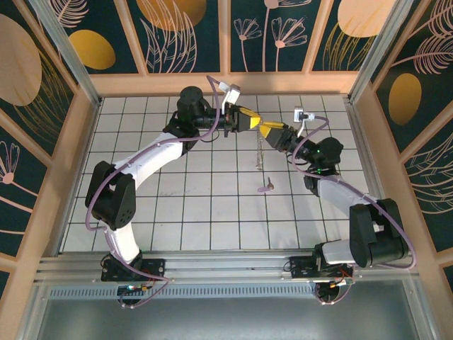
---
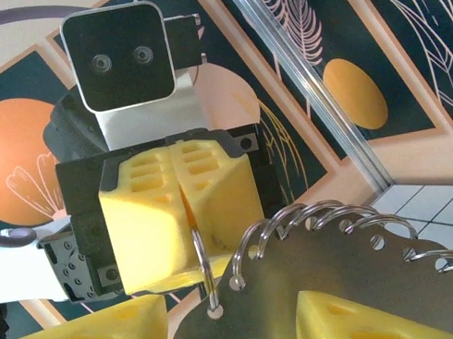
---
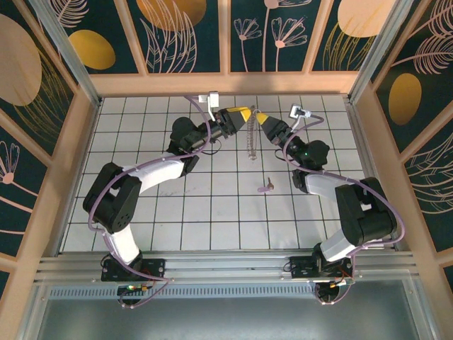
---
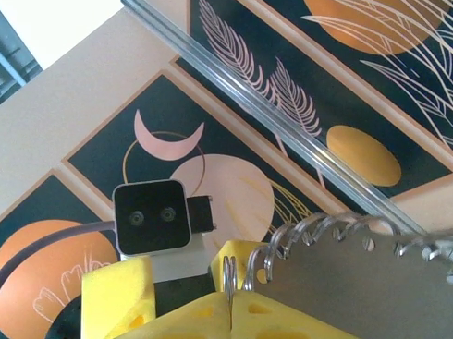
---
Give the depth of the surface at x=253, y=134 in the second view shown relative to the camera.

18.8 centimetres

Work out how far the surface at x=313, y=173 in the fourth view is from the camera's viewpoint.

86.8 centimetres

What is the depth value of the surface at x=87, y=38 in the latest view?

88.8 centimetres

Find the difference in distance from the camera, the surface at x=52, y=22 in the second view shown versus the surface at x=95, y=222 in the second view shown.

59.0 centimetres

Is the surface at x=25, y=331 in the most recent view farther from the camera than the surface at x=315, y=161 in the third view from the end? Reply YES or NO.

NO

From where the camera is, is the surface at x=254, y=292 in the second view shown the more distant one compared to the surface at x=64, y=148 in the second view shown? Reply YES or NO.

NO

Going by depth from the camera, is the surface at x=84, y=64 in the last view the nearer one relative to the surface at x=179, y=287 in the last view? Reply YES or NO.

NO

